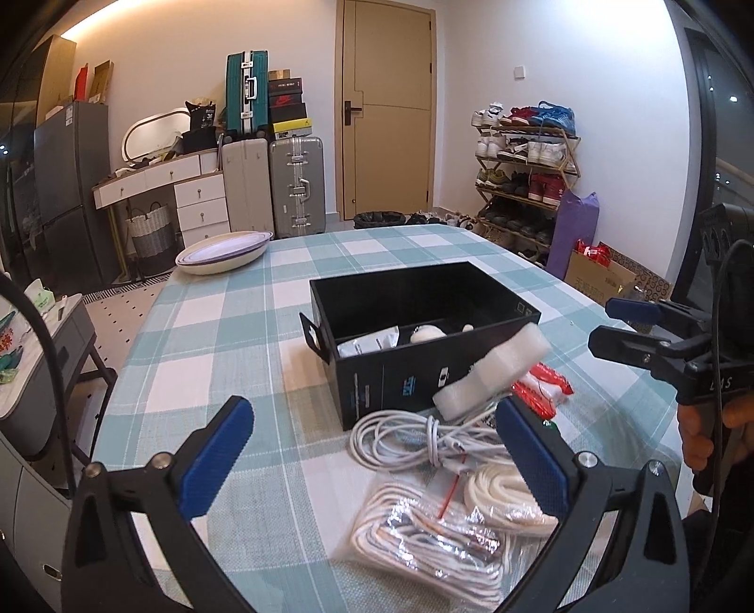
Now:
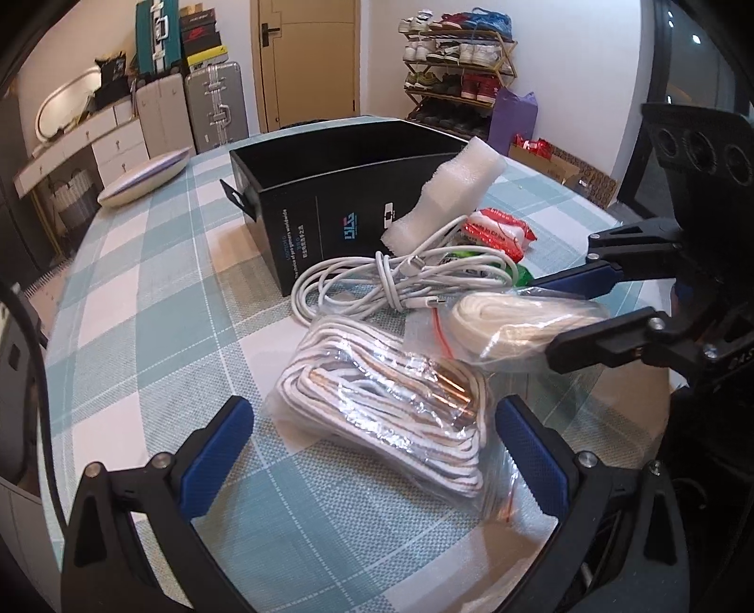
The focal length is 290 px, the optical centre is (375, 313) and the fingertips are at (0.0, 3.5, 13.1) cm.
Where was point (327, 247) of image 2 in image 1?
[387, 400]
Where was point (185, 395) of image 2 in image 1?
[248, 493]
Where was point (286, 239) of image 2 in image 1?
[353, 394]
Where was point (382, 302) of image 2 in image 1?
[425, 459]
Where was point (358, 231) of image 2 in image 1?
[415, 389]
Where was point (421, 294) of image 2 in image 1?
[455, 462]
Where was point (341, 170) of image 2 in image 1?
[407, 346]
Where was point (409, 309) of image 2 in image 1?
[444, 467]
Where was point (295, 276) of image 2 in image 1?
[356, 419]
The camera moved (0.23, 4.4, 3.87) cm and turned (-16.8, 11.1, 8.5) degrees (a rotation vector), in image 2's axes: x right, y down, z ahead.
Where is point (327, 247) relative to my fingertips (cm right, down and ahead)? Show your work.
In image 1: (387, 400)
Lens distortion: too large to triangulate
Estimated depth ≈ 17.3 cm
Right of the camera ≈ -2.9 cm
Down from the camera ≈ -4.1 cm
Offset = (right, down, depth) - fingertips = (-2.9, -4.1, 17.3) - (0.0, 3.5, 13.1) = (-2.9, -7.6, 4.2) cm
Between the fingers? no
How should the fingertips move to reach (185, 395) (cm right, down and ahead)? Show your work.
In image 1: (248, 493)
Lens distortion: too large to triangulate
Estimated depth ≈ 13.0 cm
Right of the camera ≈ -10.5 cm
Down from the camera ≈ 4.5 cm
Offset = (right, down, depth) - fingertips = (-10.5, 4.5, 13.0) - (0.0, 3.5, 13.1) = (-10.5, 1.0, -0.1) cm
Between the fingers? no
